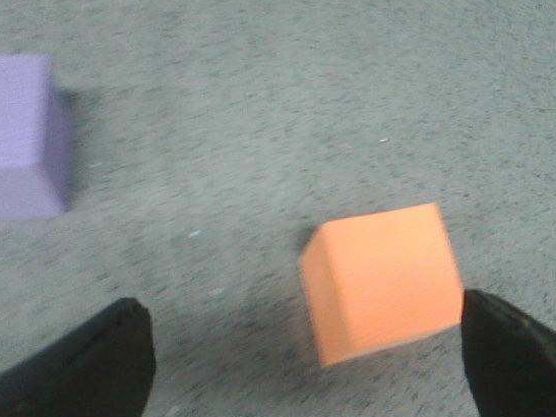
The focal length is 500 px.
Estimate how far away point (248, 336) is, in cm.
26.6
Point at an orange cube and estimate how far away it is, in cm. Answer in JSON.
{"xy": [383, 281], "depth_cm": 22.6}
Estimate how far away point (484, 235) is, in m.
0.316
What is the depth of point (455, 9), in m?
0.392
